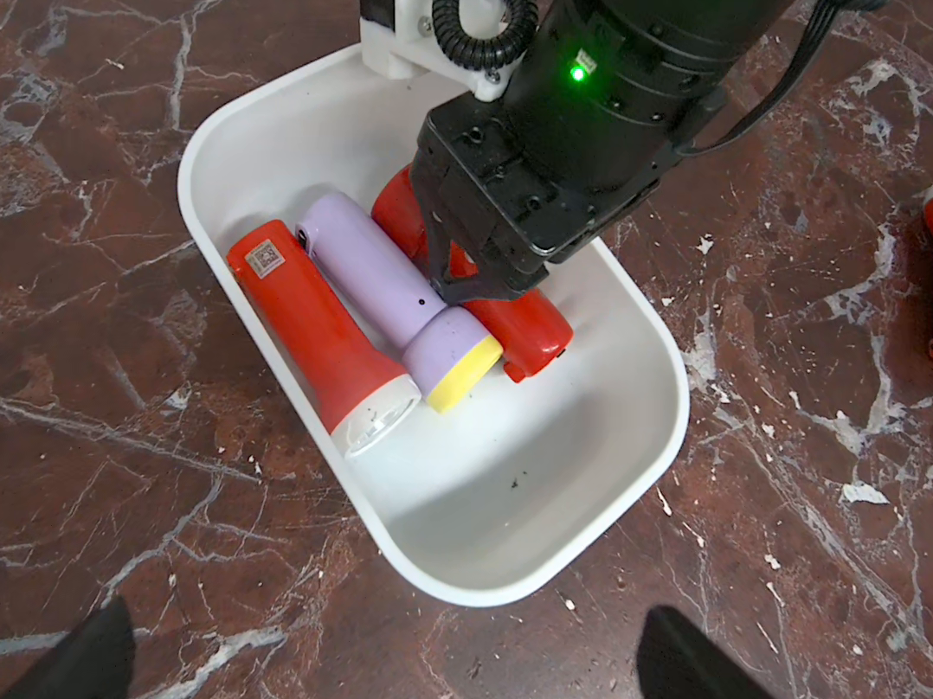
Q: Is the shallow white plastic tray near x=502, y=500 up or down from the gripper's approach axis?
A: down
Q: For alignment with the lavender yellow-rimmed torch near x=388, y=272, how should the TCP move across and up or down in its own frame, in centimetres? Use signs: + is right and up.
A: [+0.2, -3.3]
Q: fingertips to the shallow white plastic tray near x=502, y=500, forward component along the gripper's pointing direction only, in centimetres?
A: 16.3
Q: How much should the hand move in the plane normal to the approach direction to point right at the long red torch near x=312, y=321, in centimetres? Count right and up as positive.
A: [-3.4, -4.5]
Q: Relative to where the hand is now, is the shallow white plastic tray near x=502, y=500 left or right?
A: right
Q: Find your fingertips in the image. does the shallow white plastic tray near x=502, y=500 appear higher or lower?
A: higher
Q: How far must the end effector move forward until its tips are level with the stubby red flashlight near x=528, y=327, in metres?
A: 0.198
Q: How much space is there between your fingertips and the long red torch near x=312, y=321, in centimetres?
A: 19.3
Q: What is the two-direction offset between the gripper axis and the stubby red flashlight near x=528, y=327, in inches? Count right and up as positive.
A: [+2.9, -2.2]
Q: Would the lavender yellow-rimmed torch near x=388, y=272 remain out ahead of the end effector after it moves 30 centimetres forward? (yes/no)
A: no
